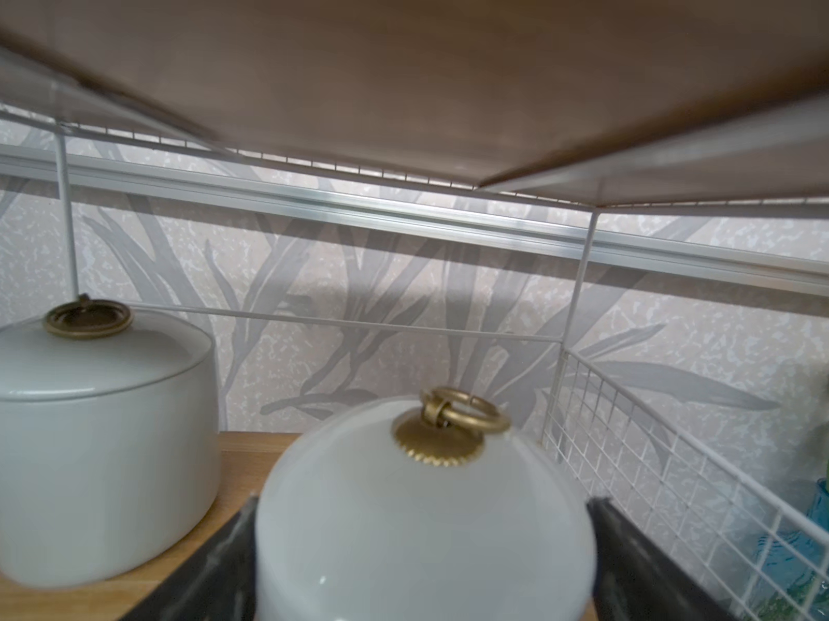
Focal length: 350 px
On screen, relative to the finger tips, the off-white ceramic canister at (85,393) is higher.
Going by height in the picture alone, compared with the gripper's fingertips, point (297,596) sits lower.
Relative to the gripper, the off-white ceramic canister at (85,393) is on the left.
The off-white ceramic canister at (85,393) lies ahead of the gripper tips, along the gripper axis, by 2.7 centimetres.
